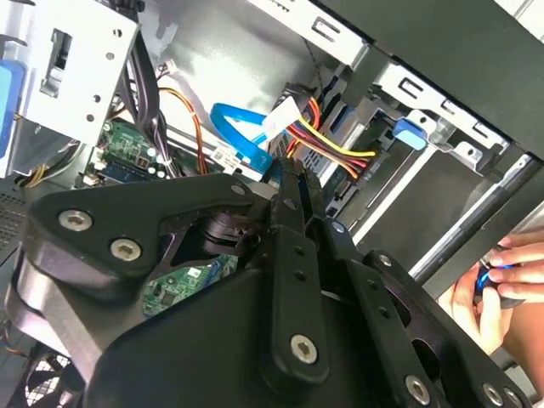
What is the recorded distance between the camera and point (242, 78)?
0.30 m

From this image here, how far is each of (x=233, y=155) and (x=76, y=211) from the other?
214mm

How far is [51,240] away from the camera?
0.06 meters

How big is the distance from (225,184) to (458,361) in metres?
0.08

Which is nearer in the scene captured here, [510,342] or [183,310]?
[183,310]

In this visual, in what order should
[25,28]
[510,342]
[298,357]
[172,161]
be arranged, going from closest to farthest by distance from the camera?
[298,357] → [25,28] → [172,161] → [510,342]

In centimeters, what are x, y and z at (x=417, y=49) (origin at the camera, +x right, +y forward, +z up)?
(6.1, 13.8, 6.3)

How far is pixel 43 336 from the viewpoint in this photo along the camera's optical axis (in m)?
0.07

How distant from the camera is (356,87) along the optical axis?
0.483 feet

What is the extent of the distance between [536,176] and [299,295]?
167 millimetres

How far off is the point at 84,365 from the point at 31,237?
0.03 metres

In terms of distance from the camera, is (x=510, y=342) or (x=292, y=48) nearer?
(x=292, y=48)

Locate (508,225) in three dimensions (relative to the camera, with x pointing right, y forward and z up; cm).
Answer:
(13.3, 18.7, -1.3)

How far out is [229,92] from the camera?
0.31 metres

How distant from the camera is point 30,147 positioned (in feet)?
0.58

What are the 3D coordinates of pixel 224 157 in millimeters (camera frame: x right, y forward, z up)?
(-38, 279, 37)

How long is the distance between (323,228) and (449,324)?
5.2 cm

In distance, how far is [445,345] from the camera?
9.1cm

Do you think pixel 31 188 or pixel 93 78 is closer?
pixel 93 78

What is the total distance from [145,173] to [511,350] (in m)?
0.75

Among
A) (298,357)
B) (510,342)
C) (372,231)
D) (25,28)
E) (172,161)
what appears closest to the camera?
(298,357)

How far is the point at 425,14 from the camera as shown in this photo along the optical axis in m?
0.13

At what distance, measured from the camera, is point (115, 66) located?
0.470 ft
